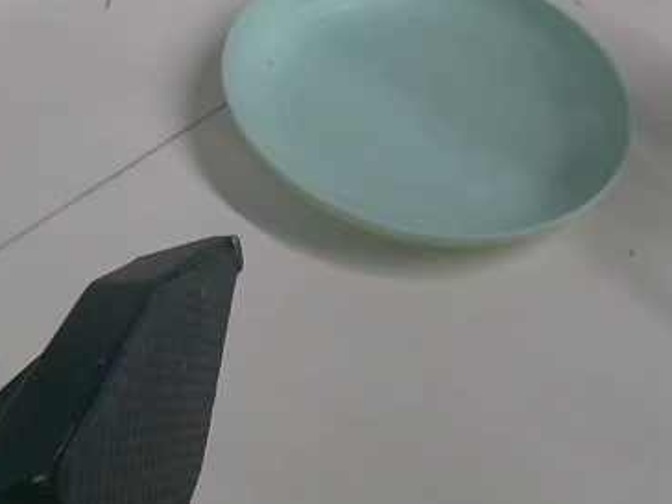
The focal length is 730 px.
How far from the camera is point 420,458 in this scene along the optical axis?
24.6cm

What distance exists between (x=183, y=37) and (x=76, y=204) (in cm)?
11.3

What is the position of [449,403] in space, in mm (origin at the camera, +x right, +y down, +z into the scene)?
(40, 53, 258)

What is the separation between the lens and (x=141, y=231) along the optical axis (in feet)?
0.96

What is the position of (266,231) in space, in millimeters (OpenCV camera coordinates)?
(-27, -8, 296)

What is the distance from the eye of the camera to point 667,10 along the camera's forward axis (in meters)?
0.43

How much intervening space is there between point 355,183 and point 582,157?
0.355ft

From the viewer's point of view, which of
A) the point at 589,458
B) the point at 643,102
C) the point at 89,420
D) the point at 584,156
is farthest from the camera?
the point at 643,102

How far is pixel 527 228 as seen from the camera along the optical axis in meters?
0.28

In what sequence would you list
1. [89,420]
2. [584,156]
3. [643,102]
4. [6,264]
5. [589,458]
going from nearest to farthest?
[89,420] < [589,458] < [6,264] < [584,156] < [643,102]

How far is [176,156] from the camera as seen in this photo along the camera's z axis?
1.041 ft

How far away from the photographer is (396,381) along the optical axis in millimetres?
262

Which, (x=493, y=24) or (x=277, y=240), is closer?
(x=277, y=240)

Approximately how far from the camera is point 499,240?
280 mm

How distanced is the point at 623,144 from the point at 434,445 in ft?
0.54

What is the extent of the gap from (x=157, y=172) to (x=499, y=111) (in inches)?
6.35

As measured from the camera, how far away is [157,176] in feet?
1.01

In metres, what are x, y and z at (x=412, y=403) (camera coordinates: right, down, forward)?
(0.027, 0.053, 0.257)

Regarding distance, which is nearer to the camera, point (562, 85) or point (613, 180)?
point (613, 180)

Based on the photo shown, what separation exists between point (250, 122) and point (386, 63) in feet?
0.29

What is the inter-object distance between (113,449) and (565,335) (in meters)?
0.24

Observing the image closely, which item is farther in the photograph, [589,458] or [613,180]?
[613,180]

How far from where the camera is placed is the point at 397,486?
240 millimetres
